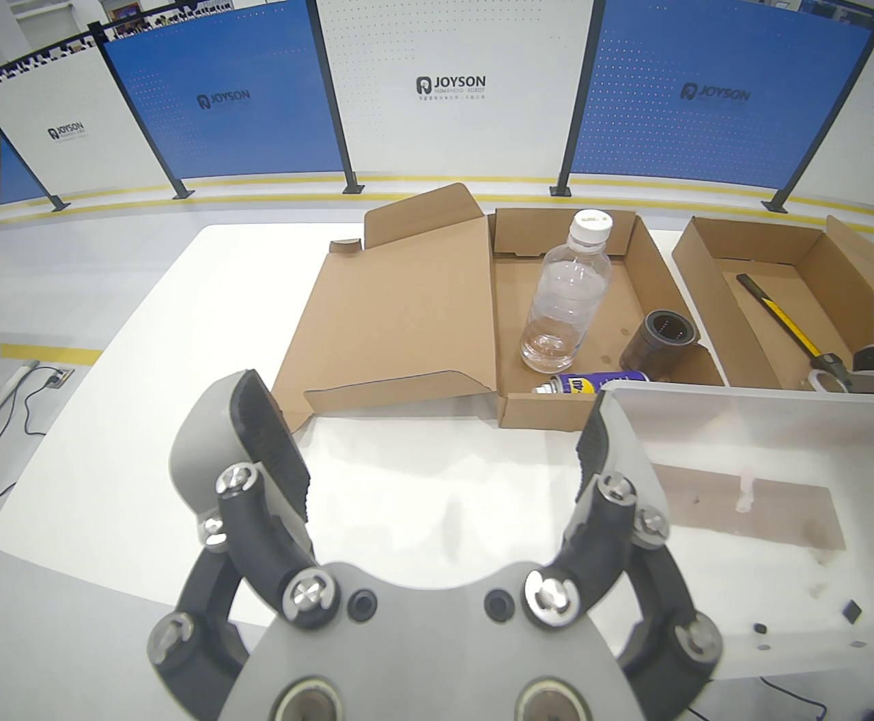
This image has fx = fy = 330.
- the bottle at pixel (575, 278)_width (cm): 5.8
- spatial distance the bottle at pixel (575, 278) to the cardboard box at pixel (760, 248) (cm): 43.4
